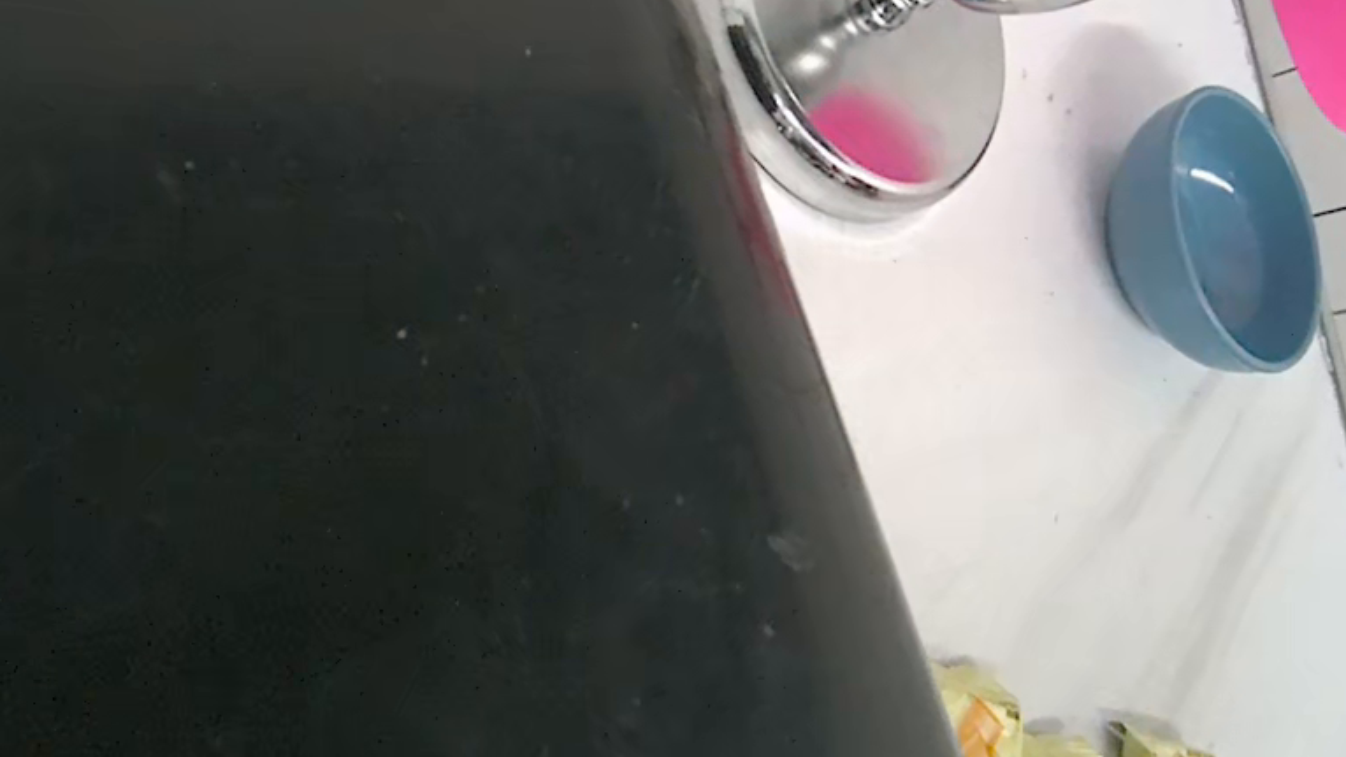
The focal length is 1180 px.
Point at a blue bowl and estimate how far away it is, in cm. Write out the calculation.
Position in the image: (1172, 188)
Edge pixels: (1151, 116), (1278, 369)
Apparent span = √((1278 − 1151)² + (369 − 116)²) = 283 px
Real span ≈ 12.1 cm
Depth = focal length × real span / apparent span = 1180 × 12.1 / 283 = 50.5 cm
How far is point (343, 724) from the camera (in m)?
0.11
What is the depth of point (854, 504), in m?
0.15
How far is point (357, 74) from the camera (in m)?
0.13
